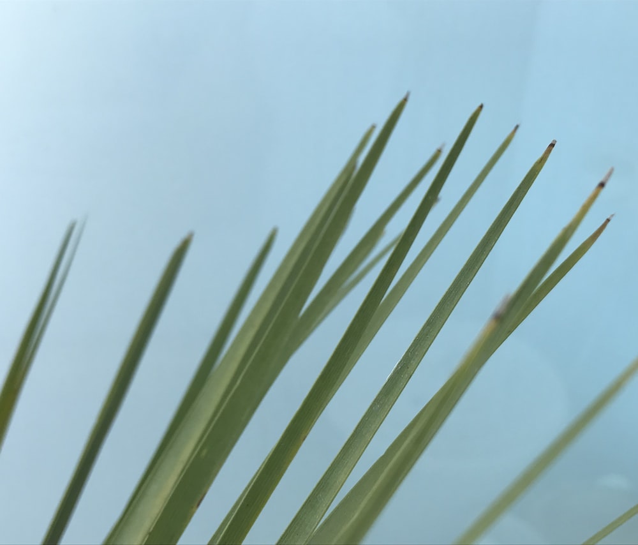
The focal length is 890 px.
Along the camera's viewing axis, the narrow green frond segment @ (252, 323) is 0.402 meters out.
